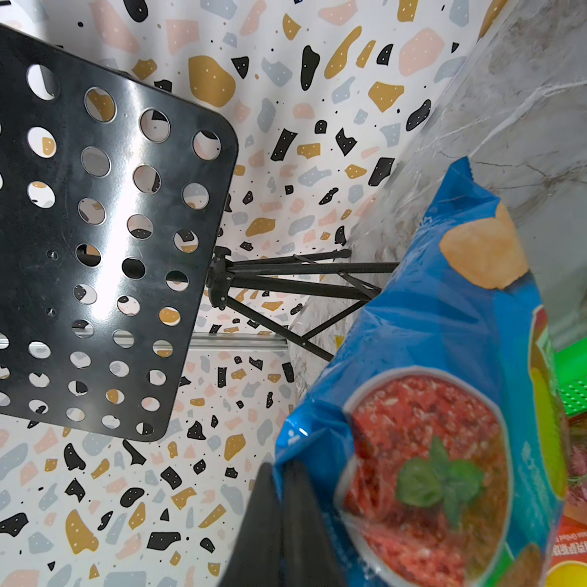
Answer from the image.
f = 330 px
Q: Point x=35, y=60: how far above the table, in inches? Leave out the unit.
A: 18.7
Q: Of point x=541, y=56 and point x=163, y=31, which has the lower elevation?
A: point x=541, y=56
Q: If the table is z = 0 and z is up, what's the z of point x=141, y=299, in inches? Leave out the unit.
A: 15.2
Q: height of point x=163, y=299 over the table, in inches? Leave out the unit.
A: 14.4
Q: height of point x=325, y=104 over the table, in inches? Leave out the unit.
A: 6.1
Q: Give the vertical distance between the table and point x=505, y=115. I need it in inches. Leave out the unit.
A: 0.0
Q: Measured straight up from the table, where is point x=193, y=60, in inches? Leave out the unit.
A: 13.8
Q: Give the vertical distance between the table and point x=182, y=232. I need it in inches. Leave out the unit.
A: 14.0
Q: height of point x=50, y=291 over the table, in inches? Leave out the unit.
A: 18.7
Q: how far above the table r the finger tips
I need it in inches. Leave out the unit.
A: 13.7
